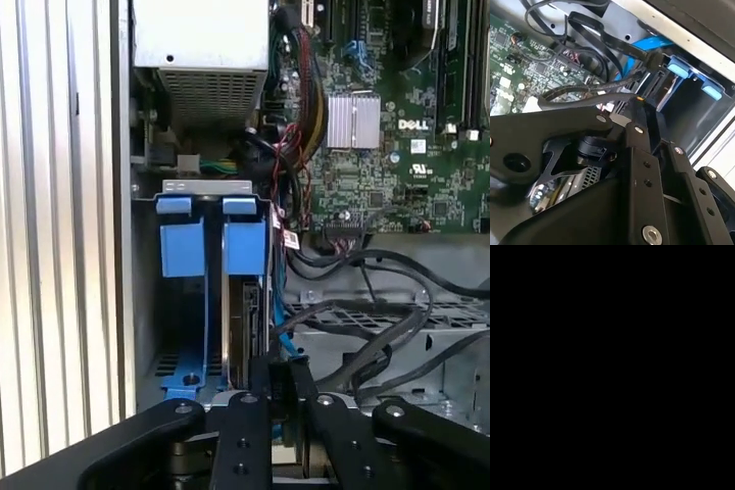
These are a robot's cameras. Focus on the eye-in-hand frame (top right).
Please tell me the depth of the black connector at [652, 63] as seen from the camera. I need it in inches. It's 6.1 in away.
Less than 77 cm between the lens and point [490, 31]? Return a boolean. true
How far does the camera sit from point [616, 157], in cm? Point [616, 157] sits about 10.9 cm away.
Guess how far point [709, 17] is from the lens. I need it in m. 0.153 m from the camera.
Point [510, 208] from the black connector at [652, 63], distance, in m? Approximately 0.117 m.
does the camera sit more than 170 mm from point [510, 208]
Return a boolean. false
